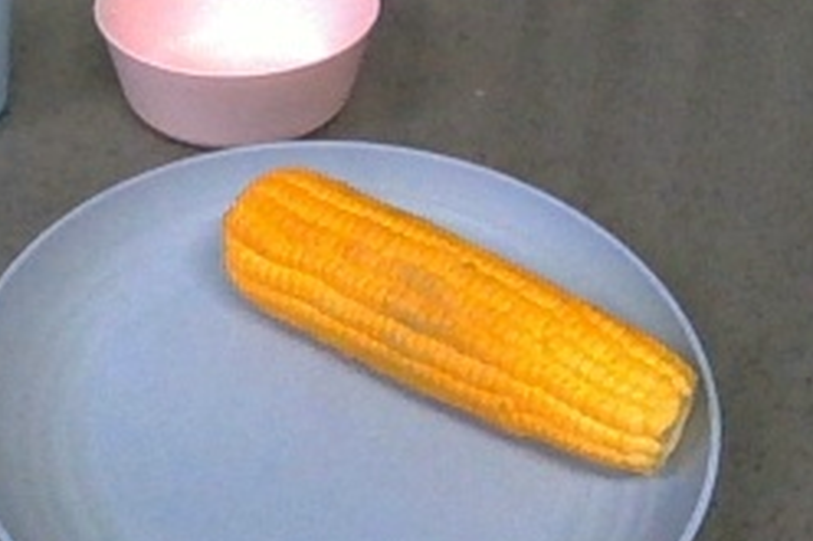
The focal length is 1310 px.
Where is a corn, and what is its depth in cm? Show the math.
Pixel: (388, 286)
Edges: (230, 209), (679, 433)
Apparent size = √((679 − 230)² + (433 − 209)²) = 502 px
Real size ≈ 15.5 cm
Distance from the camera = focal length × real size ÷ apparent size = 1310 × 15.5 ÷ 502 = 40.4 cm
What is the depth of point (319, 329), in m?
0.418
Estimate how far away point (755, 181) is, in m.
0.524
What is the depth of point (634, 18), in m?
0.644
